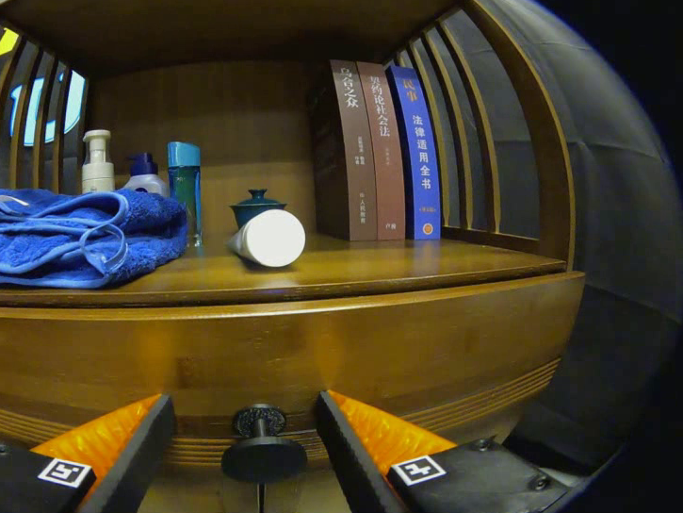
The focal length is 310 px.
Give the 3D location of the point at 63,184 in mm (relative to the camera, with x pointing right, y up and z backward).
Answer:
(-368, 129, -286)

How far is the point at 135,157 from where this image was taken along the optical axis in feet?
1.01

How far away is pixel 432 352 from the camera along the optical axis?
14.9cm

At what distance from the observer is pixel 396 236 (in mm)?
372

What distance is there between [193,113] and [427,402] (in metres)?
0.51

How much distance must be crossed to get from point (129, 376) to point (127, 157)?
434 millimetres

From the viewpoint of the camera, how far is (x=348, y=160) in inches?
13.32

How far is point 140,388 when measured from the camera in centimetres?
10.4

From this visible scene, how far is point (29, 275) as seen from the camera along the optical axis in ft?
0.35

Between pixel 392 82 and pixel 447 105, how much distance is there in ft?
0.26

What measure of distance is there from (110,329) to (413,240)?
323 mm

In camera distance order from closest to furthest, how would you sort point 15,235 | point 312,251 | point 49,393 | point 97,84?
point 49,393, point 15,235, point 312,251, point 97,84

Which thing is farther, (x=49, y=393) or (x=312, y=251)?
(x=312, y=251)

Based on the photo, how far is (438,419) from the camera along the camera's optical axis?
160 mm

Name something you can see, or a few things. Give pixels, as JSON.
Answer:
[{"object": "drawer knob", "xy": [264, 455]}, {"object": "bench", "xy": [389, 265]}]

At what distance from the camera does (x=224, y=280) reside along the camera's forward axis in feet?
0.51

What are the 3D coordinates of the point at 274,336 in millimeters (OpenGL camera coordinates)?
(-26, -38, -121)

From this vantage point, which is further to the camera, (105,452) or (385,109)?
(385,109)
